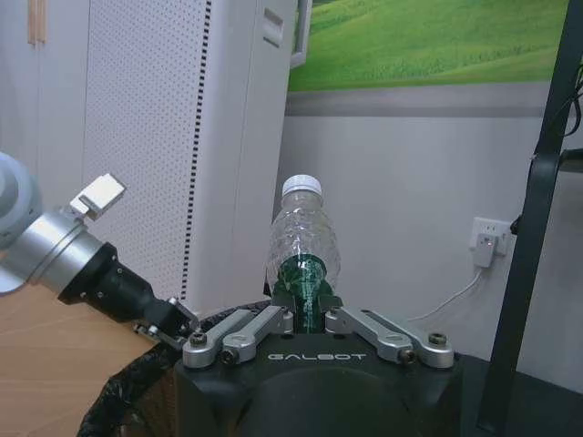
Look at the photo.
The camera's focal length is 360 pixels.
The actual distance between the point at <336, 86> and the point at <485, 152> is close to 20 inches.
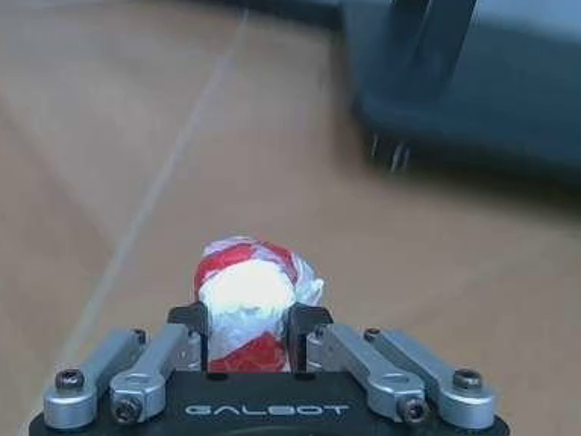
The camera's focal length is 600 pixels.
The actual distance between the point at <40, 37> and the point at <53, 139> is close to 10 inches.
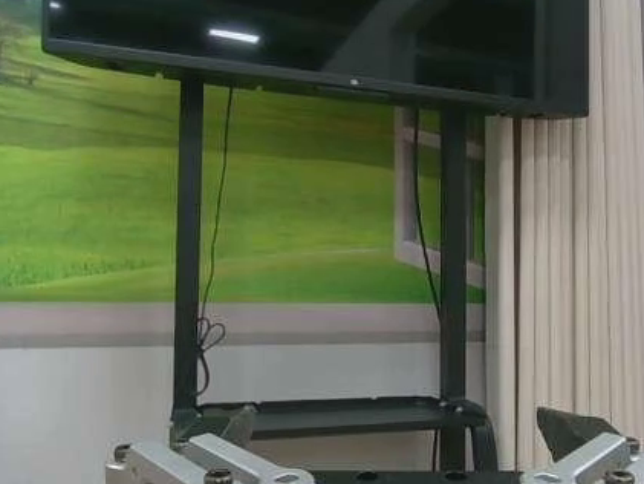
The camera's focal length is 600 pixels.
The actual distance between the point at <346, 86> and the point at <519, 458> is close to 31 inches.
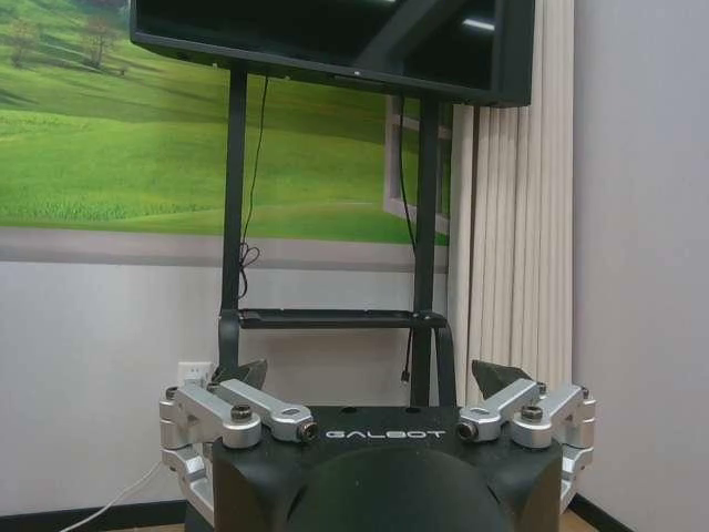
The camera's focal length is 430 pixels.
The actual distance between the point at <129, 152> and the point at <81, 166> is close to 5 inches.
